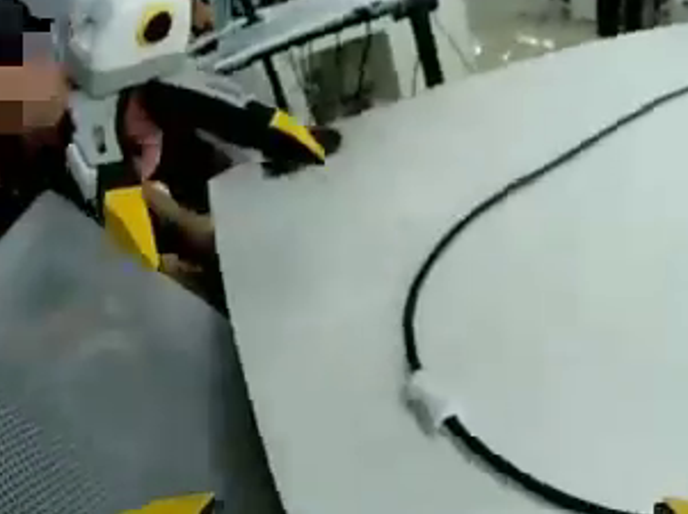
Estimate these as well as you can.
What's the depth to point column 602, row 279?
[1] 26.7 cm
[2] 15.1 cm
1
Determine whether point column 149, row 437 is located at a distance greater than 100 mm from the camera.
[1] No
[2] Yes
2
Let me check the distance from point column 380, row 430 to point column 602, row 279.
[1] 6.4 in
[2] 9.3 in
1
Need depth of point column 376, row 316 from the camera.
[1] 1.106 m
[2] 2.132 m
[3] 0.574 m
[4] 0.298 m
4
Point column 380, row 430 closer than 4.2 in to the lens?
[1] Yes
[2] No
2
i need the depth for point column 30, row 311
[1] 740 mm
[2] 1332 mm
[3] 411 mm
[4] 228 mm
4
